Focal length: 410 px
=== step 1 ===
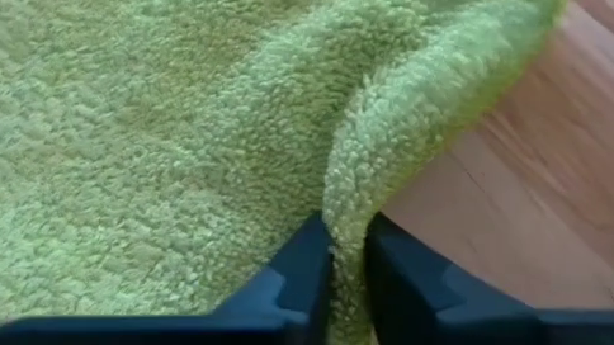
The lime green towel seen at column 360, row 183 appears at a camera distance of 104 millimetres.
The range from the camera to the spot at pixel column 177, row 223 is 118 millimetres.
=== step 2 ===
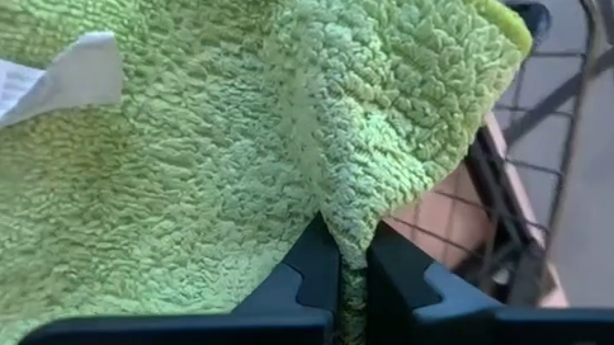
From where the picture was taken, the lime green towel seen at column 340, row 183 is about 86 millimetres away.
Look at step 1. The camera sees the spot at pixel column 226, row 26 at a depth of 119 millimetres.
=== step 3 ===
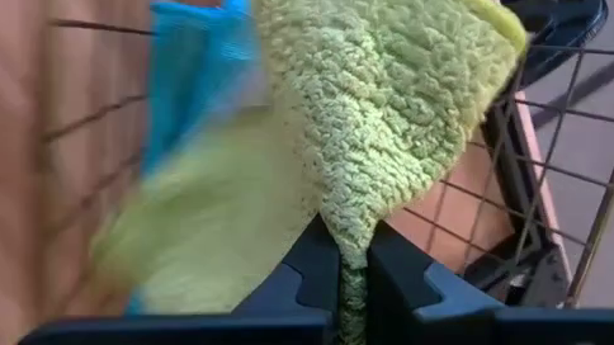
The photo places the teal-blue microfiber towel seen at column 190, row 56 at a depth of 201 millimetres.
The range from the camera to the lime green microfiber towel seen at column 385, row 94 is 92 millimetres.
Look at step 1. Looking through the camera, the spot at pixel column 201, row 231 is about 117 millimetres away.
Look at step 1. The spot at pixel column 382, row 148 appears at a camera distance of 105 millimetres.
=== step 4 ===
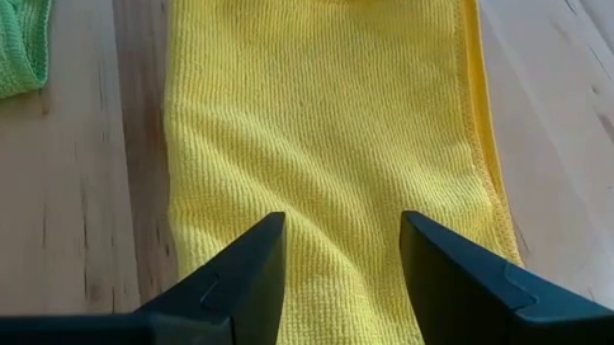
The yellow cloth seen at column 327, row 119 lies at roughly 205 millimetres from the camera.
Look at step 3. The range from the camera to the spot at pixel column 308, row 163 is 91 millimetres.
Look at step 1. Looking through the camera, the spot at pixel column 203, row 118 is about 119 millimetres away.
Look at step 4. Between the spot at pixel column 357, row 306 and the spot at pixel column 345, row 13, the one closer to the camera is the spot at pixel column 357, row 306.
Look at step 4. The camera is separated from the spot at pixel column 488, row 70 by 244 millimetres.
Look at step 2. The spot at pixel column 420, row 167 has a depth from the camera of 92 millimetres.
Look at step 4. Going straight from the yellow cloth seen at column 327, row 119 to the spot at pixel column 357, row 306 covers 89 millimetres.
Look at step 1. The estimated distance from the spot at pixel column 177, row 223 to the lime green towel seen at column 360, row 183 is 54 millimetres.
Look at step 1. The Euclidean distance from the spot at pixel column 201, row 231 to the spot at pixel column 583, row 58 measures 110 millimetres.
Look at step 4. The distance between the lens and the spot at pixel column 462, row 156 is 215 millimetres.
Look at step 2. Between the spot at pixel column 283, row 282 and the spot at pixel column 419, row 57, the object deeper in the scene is the spot at pixel column 419, row 57.
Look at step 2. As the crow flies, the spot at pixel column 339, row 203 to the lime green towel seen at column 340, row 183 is 4 millimetres.
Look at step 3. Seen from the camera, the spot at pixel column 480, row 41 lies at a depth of 93 millimetres.
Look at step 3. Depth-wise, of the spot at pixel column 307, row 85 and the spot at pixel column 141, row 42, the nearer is the spot at pixel column 307, row 85.
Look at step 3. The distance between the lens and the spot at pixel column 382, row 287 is 73 millimetres.
